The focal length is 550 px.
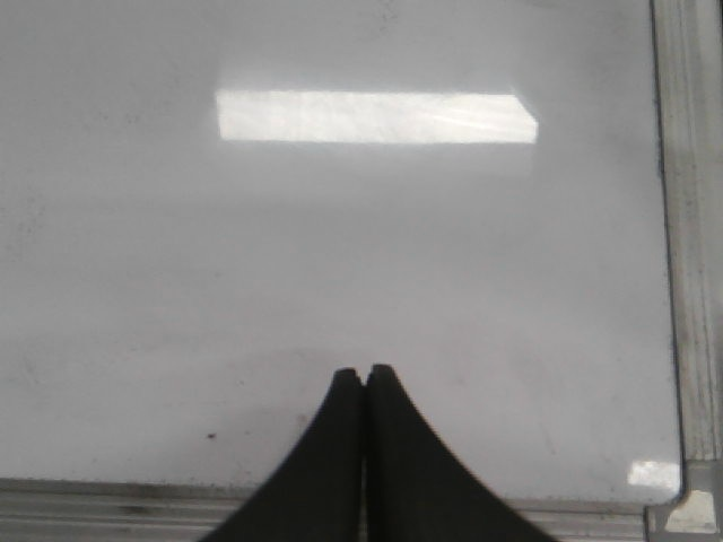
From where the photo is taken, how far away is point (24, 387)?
147 mm

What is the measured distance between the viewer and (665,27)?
0.541 ft

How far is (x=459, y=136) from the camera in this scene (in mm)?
161

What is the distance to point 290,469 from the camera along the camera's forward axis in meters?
0.077

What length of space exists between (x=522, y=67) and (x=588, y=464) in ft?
0.370

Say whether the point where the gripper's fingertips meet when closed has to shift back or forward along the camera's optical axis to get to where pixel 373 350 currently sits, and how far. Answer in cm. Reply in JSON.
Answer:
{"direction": "forward", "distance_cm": 3.6}

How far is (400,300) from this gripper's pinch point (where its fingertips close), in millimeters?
43

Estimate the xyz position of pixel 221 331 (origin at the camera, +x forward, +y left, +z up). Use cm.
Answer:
(15.3, 4.0, -2.0)

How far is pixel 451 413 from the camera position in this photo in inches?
5.83

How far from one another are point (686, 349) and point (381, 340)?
0.275ft

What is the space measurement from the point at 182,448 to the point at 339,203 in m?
0.078

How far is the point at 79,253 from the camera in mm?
153

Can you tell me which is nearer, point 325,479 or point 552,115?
point 325,479

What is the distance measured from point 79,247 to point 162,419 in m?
0.052

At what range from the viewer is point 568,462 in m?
0.147

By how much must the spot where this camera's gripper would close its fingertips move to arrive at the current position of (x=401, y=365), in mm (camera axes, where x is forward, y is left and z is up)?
(33, -9, 3)

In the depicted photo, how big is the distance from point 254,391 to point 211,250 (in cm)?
4.1

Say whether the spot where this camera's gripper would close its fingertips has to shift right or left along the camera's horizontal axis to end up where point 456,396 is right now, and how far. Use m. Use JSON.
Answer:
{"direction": "right", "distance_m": 0.024}

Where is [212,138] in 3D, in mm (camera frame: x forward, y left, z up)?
(159, 44, 35)

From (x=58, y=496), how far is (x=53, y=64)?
11.8 centimetres

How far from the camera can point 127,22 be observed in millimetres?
164

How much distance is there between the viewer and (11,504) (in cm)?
14.0

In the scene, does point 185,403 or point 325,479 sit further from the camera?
point 185,403

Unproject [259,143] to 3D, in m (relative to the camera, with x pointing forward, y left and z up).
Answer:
(0.159, 0.031, 0.033)

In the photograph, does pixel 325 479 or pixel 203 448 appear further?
pixel 203 448
